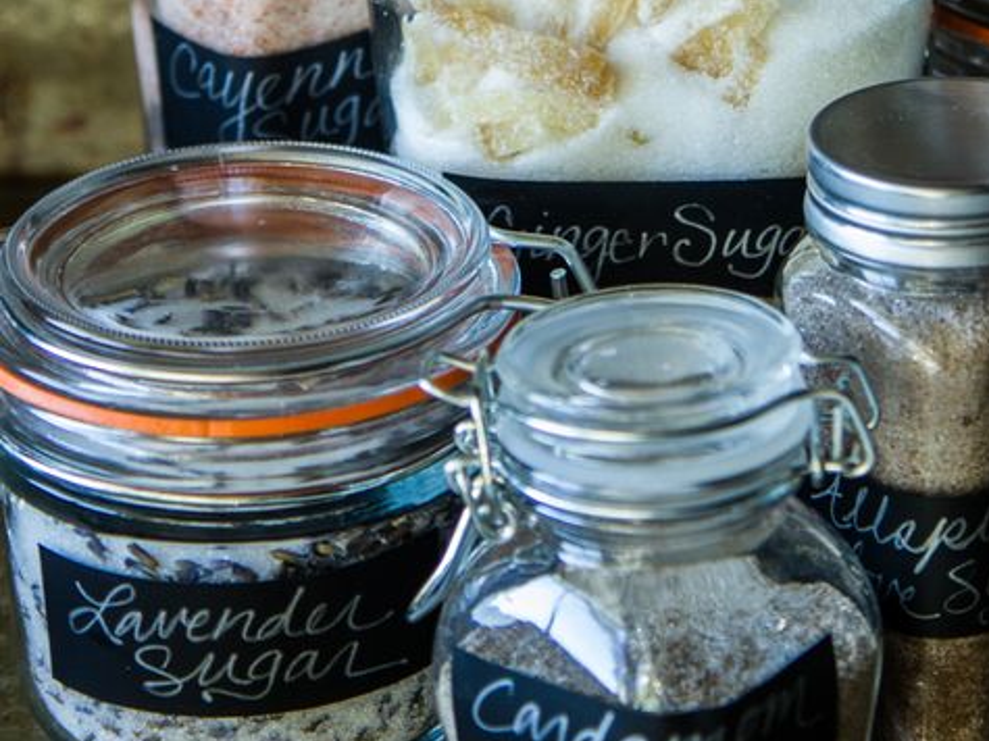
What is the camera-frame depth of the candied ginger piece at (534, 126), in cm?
101.0
